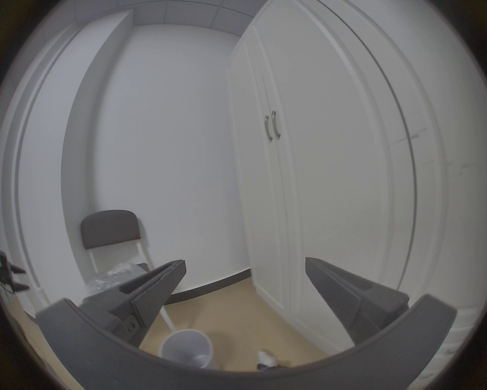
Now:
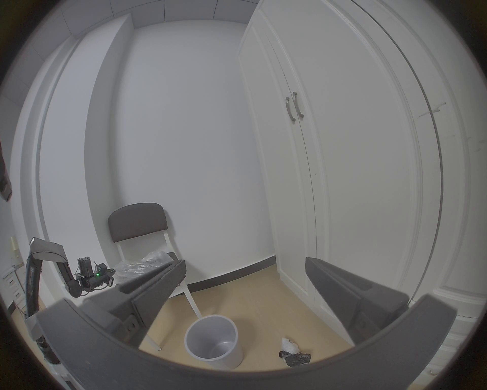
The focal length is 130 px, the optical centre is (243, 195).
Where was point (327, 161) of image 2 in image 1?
[300, 180]
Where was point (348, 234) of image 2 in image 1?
[318, 251]
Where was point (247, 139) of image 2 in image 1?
[227, 152]
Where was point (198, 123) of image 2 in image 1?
[180, 132]
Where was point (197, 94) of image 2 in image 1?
[182, 103]
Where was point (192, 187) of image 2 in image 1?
[168, 197]
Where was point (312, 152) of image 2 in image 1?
[286, 171]
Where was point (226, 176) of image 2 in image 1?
[203, 188]
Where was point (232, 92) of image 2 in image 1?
[216, 104]
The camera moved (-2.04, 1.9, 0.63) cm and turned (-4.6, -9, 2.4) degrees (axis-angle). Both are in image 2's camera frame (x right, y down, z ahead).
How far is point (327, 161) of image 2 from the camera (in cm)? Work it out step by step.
In image 1: (300, 180)
Lens distortion: too large to triangulate
Depth ≈ 36.8 cm
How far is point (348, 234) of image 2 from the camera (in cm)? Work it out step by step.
In image 1: (318, 251)
Lens distortion: too large to triangulate
Depth ≈ 33.9 cm
